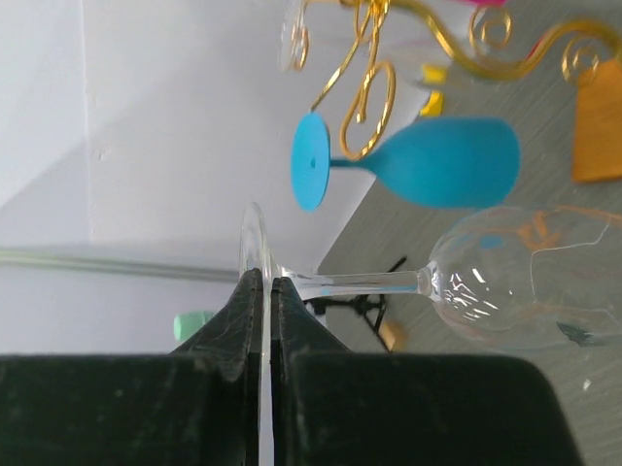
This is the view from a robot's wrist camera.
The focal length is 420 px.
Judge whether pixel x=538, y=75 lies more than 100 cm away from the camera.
Nope

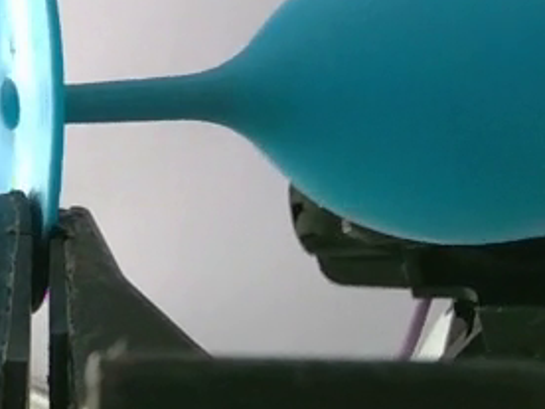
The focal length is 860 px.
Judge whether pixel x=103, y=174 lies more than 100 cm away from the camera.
Nope

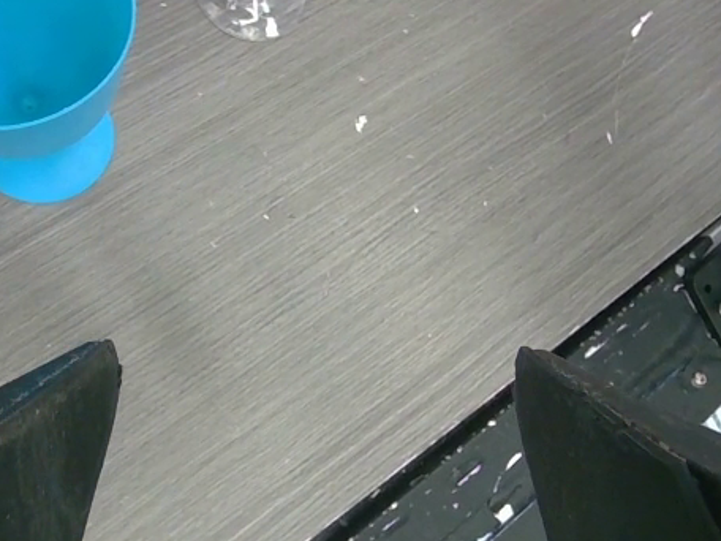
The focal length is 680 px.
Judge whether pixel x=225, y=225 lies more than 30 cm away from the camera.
Yep

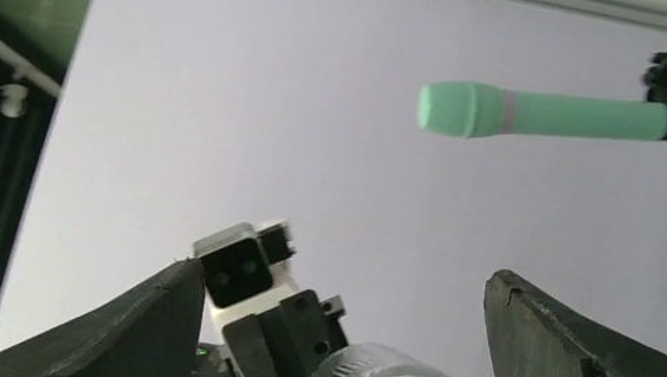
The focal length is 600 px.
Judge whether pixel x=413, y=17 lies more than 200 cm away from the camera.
Nope

